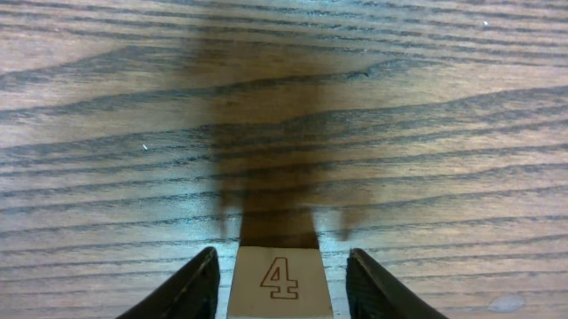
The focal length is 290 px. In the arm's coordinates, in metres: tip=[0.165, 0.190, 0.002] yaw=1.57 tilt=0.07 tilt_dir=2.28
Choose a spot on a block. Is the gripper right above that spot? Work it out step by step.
Block: pixel (279, 288)
Where the gripper would land: (280, 263)
Gap right in the image ~ -0.001 m
Gap up in the image ~ -0.001 m
Image right, in the arm's axes = (cos(yaw), sin(yaw)) = (cos(1.57), sin(1.57)) = (0.001, 1.000)
Image up, in the arm's axes = (-sin(yaw), cos(yaw)) = (-1.000, 0.001)
Move = gap right * image right + gap up * image up = -0.001 * (0.001, 1.000) + (-0.001) * (-1.000, 0.001) = (0.001, -0.001) m
New position = tip + move = (0.165, 0.190) + (0.001, -0.001) = (0.166, 0.189) m
Distance to move = sqrt(0.001**2 + (-0.001)**2) = 0.001 m
Lined up (within 0.02 m)? 0.001 < 0.02, so yes
